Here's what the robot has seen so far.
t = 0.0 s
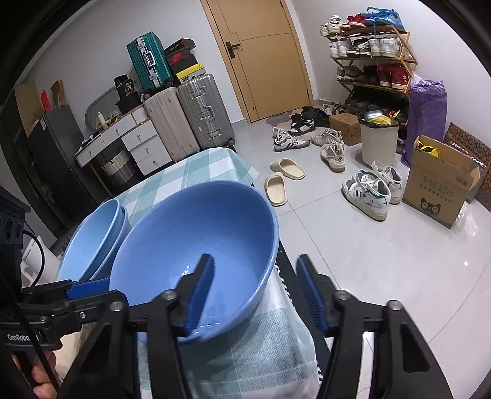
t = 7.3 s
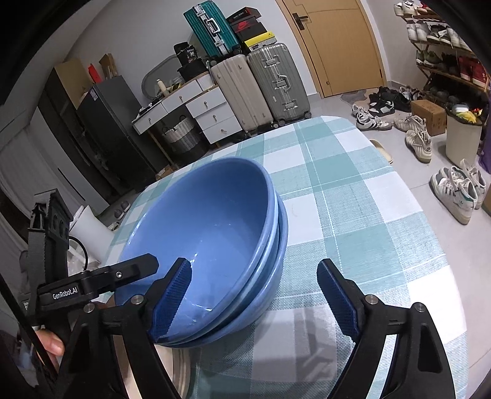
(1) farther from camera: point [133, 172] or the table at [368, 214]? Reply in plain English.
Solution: Point [133, 172] is farther.
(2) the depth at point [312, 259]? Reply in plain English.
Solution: Estimated at 8.2 inches.
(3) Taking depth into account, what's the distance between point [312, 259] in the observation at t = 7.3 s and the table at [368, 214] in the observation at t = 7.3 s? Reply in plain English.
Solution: My estimate is 3.7 inches.
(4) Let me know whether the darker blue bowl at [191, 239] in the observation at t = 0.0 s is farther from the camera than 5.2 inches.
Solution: Yes.
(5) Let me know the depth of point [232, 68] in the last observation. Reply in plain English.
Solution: The depth is 51.9 inches.
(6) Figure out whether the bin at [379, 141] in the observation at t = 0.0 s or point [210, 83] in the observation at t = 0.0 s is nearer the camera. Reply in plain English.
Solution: The bin at [379, 141] in the observation at t = 0.0 s, it seems.
